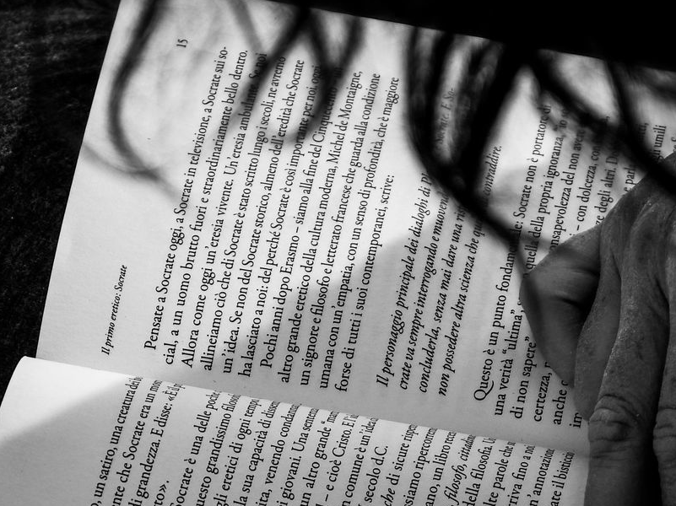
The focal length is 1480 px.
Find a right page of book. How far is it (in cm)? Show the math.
Location: (323, 223)
Endpoints: (75, 185), (593, 223)
Span in pixels = sqrt((593 - 75)**2 + (223 - 185)**2) = 519 px
Physical span ~ 13.0 cm
Depth = focal length * physical span / span in pixels = 1480 * 13.0 / 519 = 37.1 cm
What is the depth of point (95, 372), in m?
0.363
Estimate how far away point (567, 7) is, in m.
0.320
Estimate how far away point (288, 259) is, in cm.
36.9
